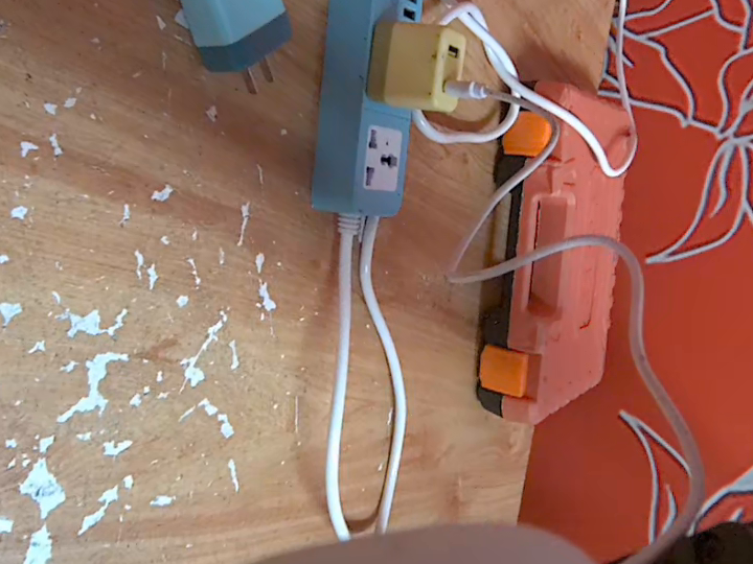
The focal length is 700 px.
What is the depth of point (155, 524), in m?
0.34
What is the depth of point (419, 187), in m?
0.50
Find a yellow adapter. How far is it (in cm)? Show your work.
Position in the image: (414, 51)
Endpoints: (370, 61), (461, 70)
Size in the image = √((461 - 370)² + (70 - 61)²) = 91 px
True size ≈ 4.9 cm
Distance = focal length × true size / size in the image = 700 × 4.9 / 91 = 37.7 cm
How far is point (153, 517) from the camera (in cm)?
33.4
